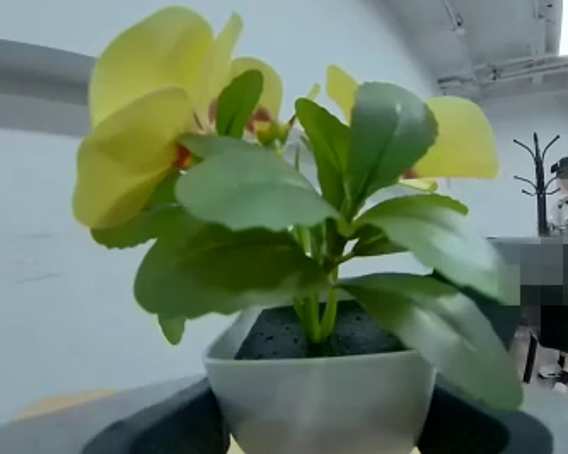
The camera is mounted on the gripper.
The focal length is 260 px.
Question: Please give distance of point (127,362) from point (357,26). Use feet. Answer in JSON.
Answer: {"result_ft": 6.7}

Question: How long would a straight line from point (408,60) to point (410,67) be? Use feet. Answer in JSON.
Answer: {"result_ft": 0.2}

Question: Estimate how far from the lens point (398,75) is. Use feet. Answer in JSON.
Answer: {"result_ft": 5.9}

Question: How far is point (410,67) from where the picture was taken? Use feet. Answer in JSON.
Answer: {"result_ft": 6.6}

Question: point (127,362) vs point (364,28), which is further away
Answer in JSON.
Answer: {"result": "point (364,28)"}

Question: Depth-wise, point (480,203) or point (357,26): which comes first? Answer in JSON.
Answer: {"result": "point (357,26)"}

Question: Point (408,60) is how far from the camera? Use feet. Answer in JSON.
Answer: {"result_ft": 6.6}

